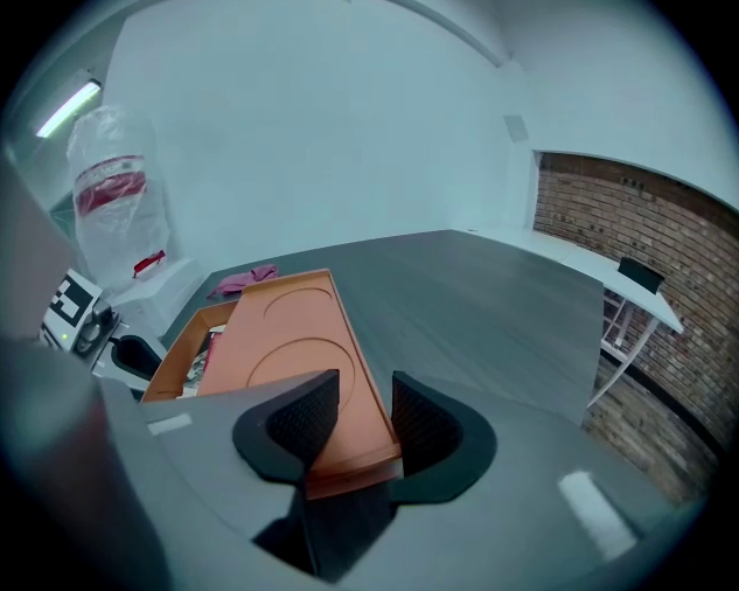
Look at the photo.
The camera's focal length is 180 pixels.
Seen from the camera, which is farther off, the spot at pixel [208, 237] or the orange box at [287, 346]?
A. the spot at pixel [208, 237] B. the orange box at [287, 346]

A.

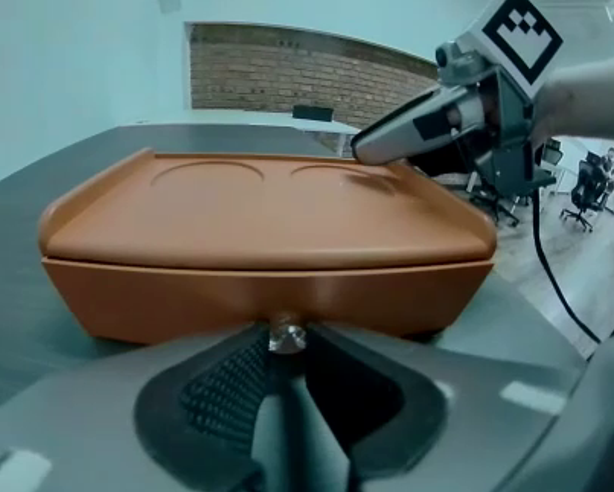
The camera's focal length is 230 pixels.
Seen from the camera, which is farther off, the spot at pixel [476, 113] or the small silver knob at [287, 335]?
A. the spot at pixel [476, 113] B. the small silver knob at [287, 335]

A.

